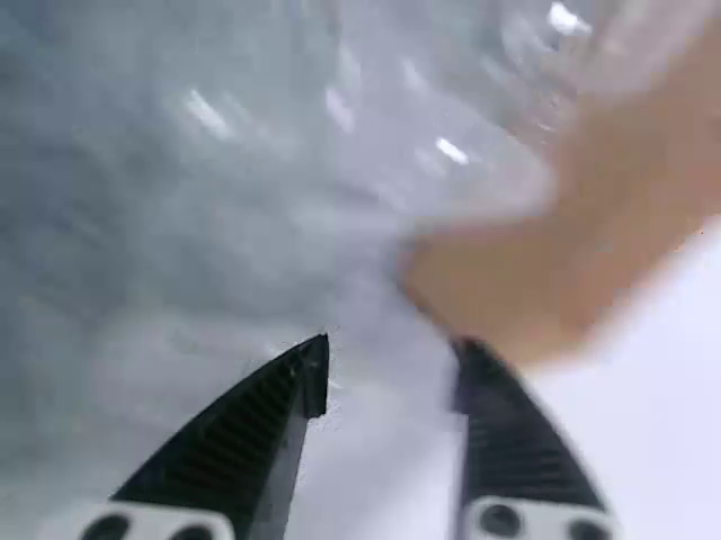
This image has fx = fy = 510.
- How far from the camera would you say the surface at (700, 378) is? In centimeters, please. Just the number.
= 29
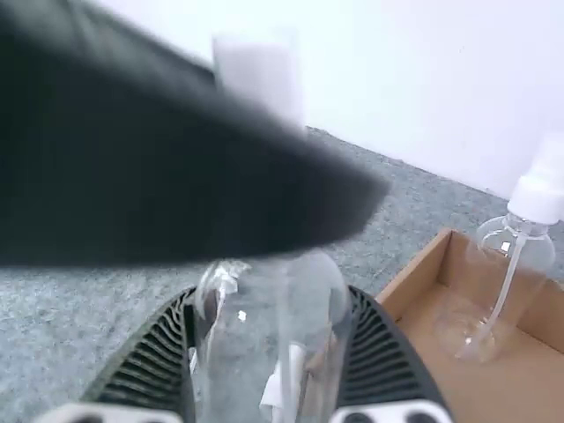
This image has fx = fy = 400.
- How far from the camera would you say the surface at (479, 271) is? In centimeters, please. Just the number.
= 24
